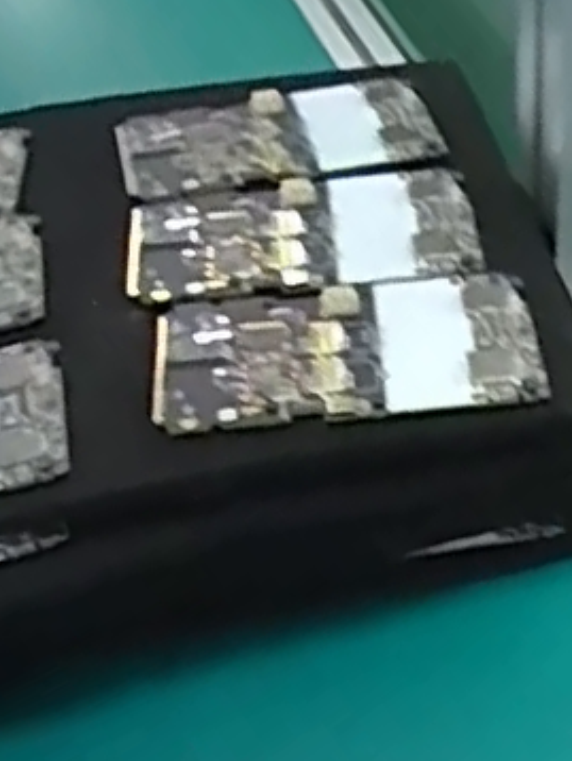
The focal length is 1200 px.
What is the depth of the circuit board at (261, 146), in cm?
50.3
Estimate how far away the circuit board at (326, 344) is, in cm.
41.4
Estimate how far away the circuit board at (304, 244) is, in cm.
45.6
